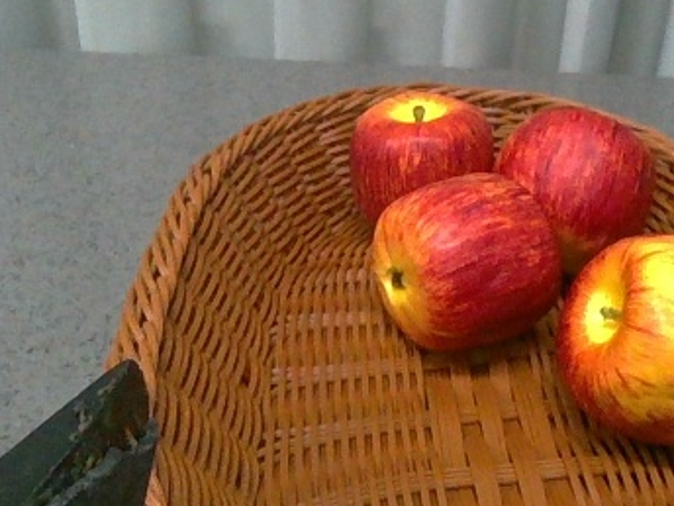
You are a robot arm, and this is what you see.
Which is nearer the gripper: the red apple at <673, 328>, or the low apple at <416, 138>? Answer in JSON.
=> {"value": "red apple"}
